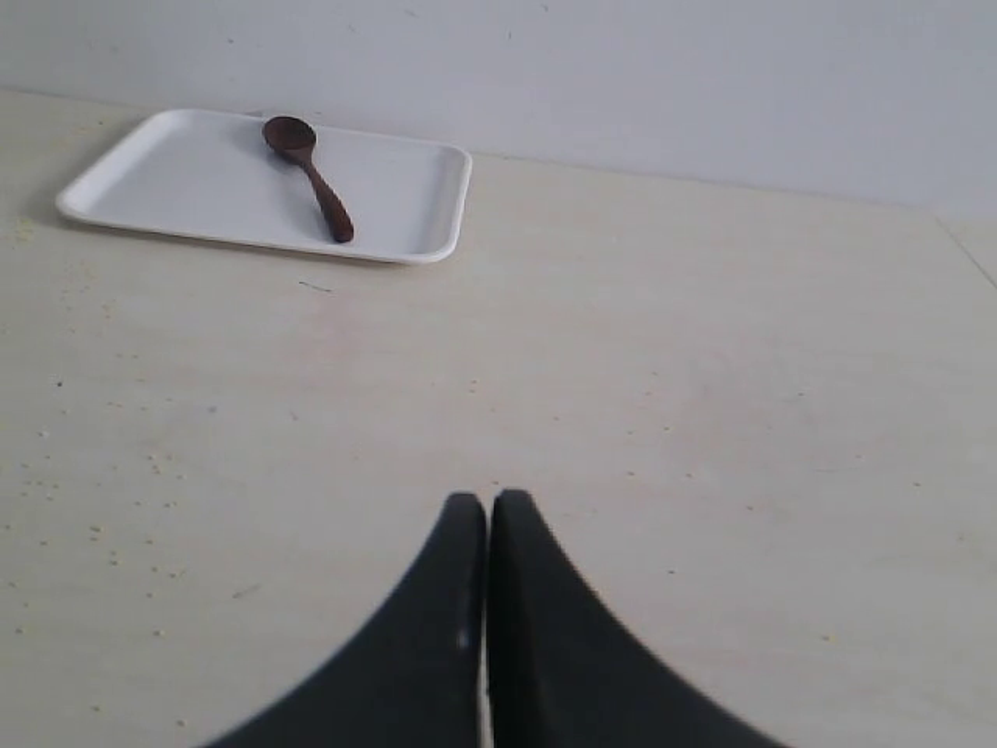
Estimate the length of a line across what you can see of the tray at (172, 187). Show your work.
Actual span ≈ 26.2 cm
Opposite edges: (99, 159), (464, 207)
Span in the image = √((464 - 99)² + (207 - 159)²) = 368 px
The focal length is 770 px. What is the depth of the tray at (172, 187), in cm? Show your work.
Depth = focal length × actual span / span in the image = 770 × 26.2 / 368 = 54.8 cm
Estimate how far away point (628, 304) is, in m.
0.50
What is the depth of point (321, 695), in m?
0.07
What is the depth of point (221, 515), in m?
0.33
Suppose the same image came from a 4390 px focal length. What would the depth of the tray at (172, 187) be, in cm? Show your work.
Depth = focal length × actual span / span in the image = 4390 × 26.2 / 368 = 312.5 cm
